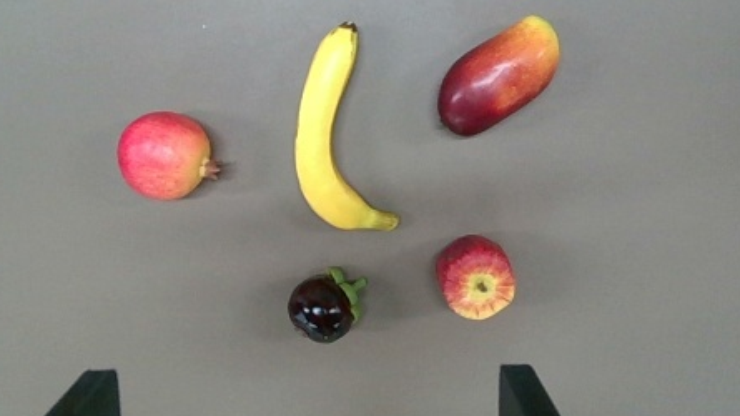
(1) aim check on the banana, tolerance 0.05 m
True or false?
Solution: True.
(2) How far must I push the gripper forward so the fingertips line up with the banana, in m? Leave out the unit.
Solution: 0.406
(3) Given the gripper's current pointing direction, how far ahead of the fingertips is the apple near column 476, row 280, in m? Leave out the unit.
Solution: 0.369
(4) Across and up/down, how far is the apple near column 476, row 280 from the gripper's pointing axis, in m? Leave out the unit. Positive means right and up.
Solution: (+0.112, -0.089)
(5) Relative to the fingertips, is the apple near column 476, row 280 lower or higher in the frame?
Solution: Higher.
